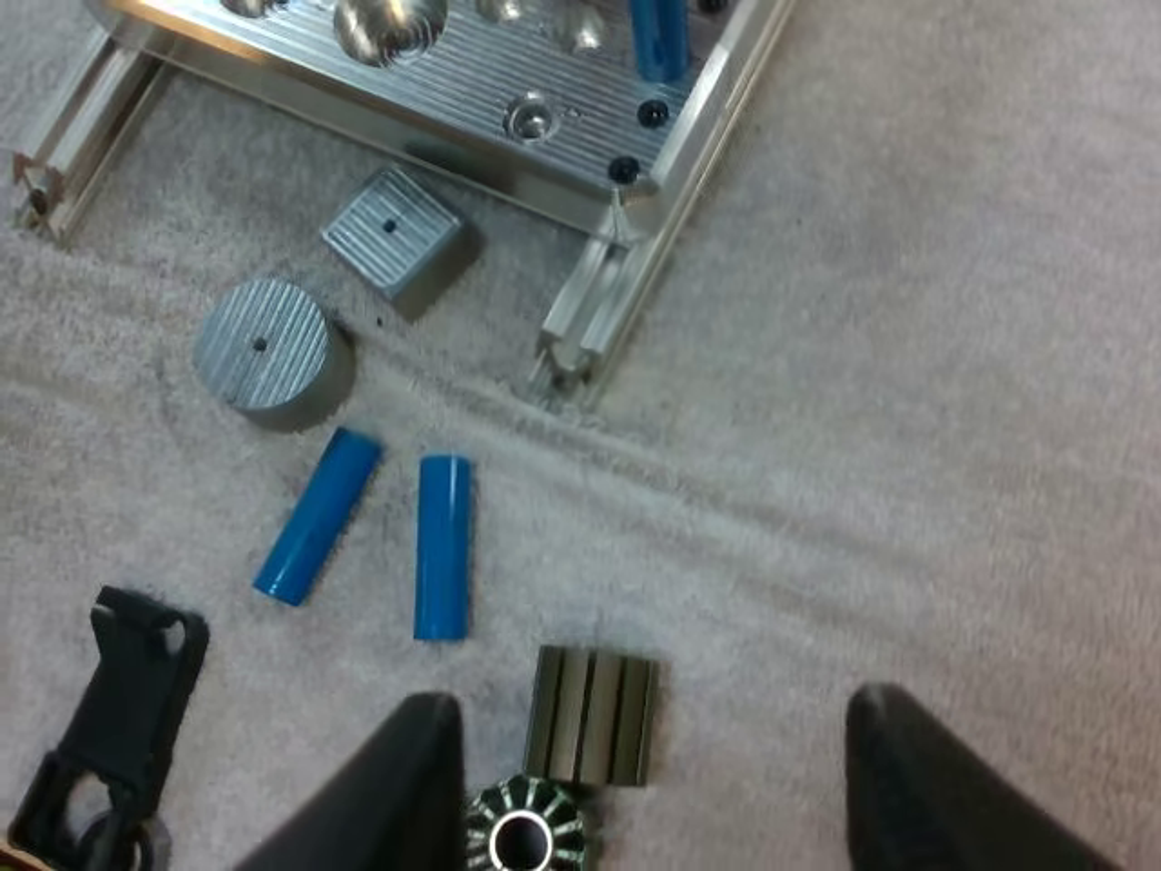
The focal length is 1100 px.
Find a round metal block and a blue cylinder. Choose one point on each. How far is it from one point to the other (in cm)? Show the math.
Round metal block: pixel (273, 358), depth ≈ 39.2 cm
Blue cylinder: pixel (349, 461), depth ≈ 39.3 cm
Gap in the image plane ≈ 4.5 cm
Depth gap = 39.3 - 39.2 = 0.1 cm
Straight-line distance = √(gap in the image plane² + depth gap²) = √(4.5² + 0.1²) = 4.5 cm
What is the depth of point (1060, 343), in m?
0.390
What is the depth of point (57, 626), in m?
0.405
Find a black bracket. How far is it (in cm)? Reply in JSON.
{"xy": [118, 739], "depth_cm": 37.9}
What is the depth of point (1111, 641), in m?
0.362
